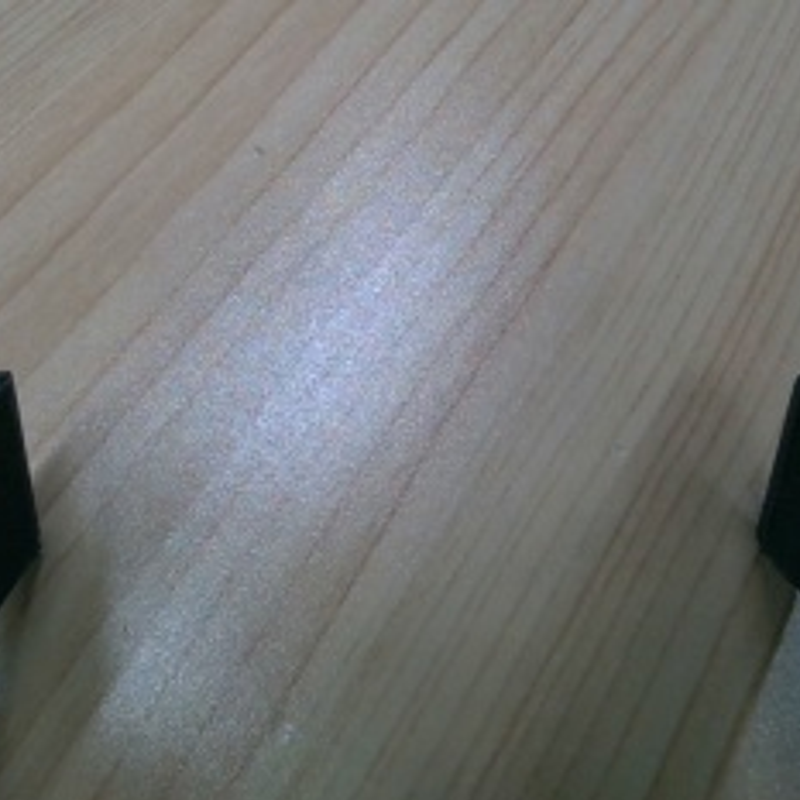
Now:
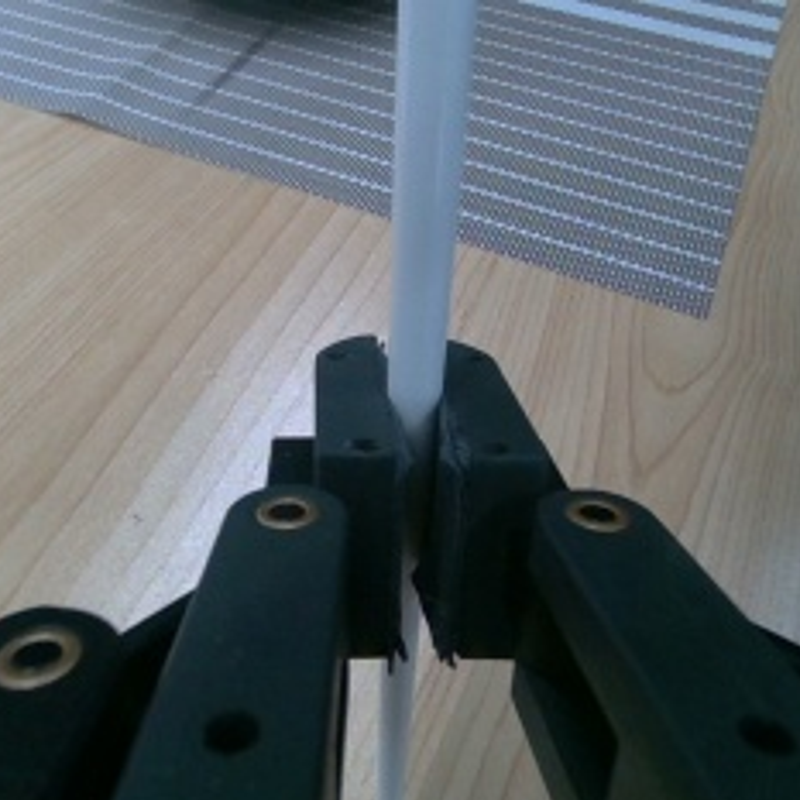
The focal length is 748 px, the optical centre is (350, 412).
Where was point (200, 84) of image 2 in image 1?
out of view
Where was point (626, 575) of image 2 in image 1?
on the gripper
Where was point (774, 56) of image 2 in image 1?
out of view
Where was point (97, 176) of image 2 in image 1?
out of view
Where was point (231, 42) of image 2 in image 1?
out of view
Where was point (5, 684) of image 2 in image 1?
on the gripper
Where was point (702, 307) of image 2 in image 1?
out of view
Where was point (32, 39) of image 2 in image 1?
out of view
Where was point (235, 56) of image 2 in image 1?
out of view
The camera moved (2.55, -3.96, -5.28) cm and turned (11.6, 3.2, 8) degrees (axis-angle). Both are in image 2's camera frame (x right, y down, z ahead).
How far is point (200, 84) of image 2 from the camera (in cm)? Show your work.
Same point in image 1: out of view, so can't triangulate
Depth by eye ~ 27.8 cm
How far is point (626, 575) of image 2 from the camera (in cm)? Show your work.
Same point in image 1: it moves with the camera, so can't triangulate
Depth by eye ~ 6.7 cm
